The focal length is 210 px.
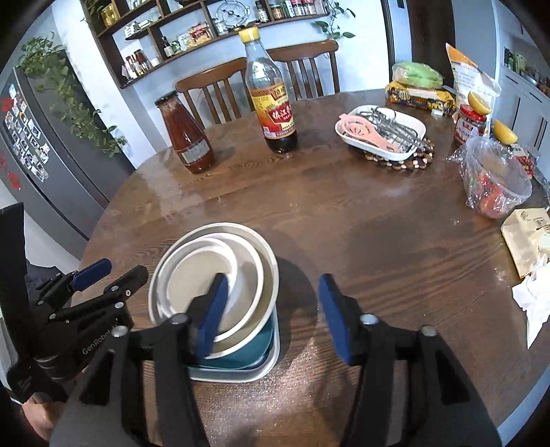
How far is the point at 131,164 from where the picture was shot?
1.238 metres

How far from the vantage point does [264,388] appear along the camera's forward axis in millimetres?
170

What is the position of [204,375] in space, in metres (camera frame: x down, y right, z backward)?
(0.157, -0.075, -0.170)

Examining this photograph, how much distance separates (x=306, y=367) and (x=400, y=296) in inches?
4.93

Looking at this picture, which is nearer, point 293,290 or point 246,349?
point 246,349

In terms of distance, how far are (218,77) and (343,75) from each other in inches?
31.67

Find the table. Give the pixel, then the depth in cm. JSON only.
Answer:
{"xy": [343, 224], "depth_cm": 26.8}

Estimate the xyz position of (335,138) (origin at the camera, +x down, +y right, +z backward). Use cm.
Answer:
(-17.4, 11.9, -38.8)

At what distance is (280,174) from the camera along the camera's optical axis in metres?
0.356

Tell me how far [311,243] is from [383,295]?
0.356ft

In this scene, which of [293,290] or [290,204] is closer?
[293,290]

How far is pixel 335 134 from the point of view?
39.6 centimetres

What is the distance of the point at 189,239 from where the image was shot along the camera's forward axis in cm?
22.8

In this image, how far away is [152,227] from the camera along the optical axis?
363 mm

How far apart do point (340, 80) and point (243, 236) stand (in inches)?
55.65

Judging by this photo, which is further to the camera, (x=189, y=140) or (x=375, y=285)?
(x=189, y=140)

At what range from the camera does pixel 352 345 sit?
0.063 m

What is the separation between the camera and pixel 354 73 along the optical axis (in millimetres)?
1088
